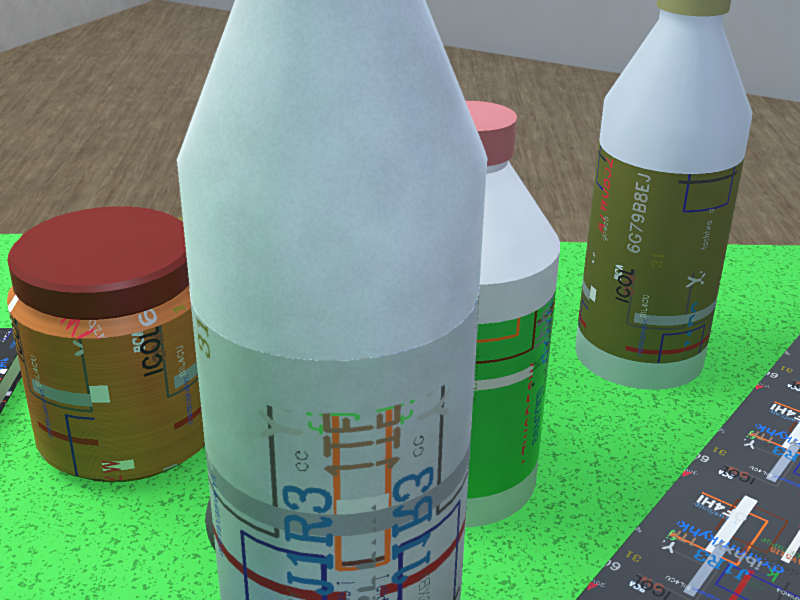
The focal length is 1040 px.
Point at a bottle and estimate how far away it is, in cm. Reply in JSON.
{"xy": [663, 202], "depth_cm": 44.8}
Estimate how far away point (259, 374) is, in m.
0.249
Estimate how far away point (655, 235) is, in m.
0.457
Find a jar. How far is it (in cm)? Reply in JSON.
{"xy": [107, 342], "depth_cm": 39.2}
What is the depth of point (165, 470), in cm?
43.3
